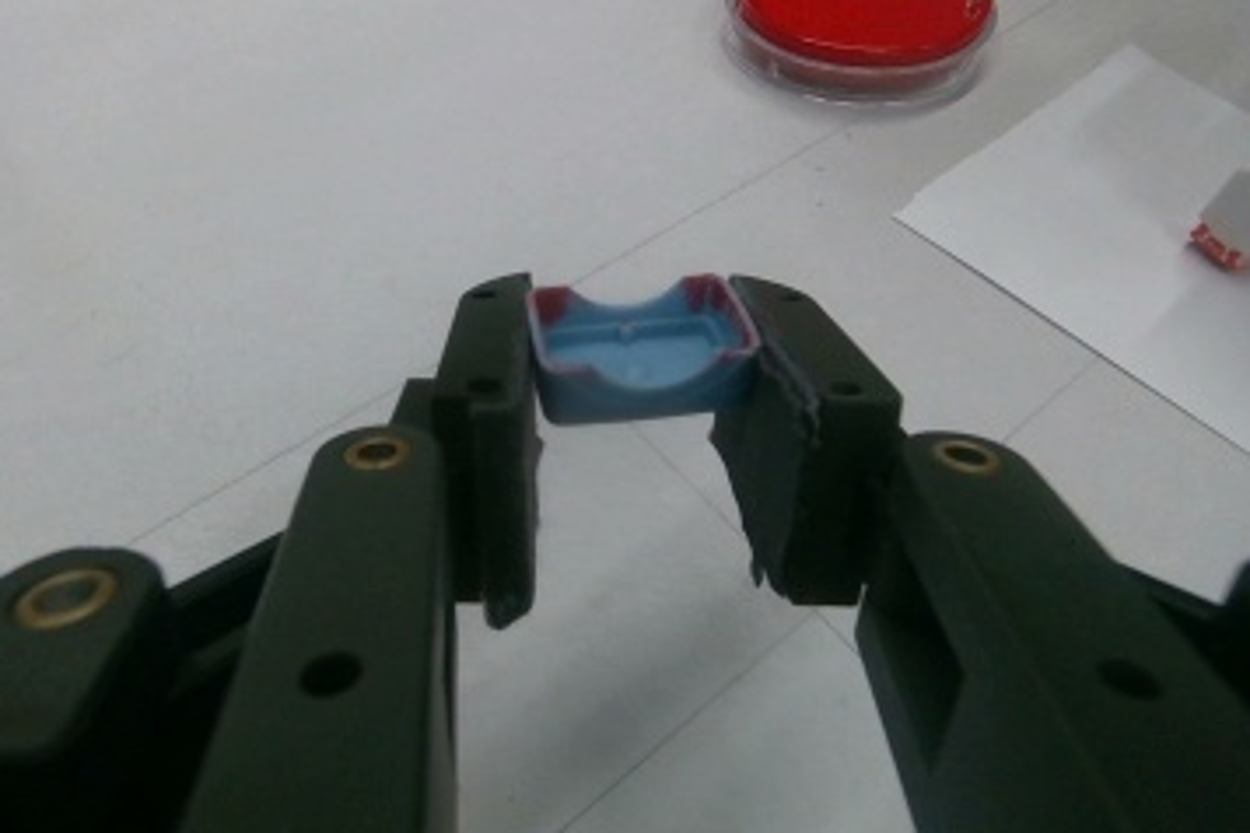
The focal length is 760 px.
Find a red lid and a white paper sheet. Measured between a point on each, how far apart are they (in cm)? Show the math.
Red lid: at (884, 36), depth ≈ 21.8 cm
White paper sheet: at (1066, 211), depth ≈ 19.3 cm
Offset in the image plane ≈ 6.8 cm
Depth offset = 21.8 − 19.3 = 2.5 cm
Distance = √(offset in the image plane² + depth offset²) = √(6.8² + 2.5²) = 7.2 cm
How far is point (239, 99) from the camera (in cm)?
23.6
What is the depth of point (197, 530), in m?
0.151
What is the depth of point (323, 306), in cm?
18.5
